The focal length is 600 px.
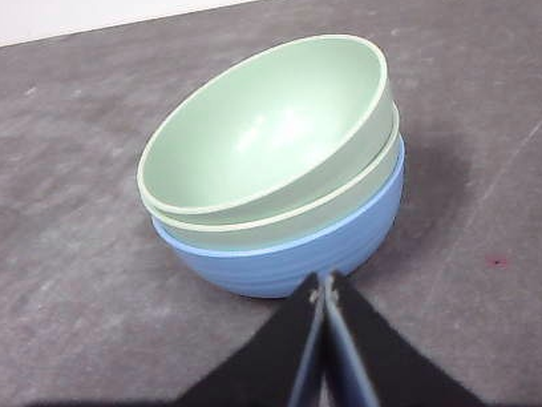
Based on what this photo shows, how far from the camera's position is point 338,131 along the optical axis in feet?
1.180

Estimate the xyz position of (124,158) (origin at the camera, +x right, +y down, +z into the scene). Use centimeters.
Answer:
(-12.0, -3.7, 50.4)

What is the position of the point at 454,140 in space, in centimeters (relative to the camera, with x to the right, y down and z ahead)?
(12.2, -4.2, 38.8)

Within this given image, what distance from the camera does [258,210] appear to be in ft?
0.828

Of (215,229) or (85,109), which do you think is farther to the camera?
(85,109)

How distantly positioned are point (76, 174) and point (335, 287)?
0.422m

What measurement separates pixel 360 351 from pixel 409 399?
1.5cm

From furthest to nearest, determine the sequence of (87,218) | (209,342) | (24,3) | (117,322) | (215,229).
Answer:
(24,3)
(87,218)
(117,322)
(209,342)
(215,229)

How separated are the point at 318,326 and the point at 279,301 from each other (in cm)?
20.9

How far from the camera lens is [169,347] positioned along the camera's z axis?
1.025 ft

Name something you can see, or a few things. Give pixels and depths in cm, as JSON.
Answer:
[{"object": "blue bowl", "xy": [288, 256], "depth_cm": 26.5}]

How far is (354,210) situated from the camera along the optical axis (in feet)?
0.874

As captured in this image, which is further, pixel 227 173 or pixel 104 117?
pixel 104 117

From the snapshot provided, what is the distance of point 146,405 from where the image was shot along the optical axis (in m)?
0.060

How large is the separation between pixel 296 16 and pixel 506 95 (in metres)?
0.334

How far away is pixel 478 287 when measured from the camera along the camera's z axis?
28.3cm

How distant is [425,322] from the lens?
0.904ft

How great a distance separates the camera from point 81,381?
12.28 inches
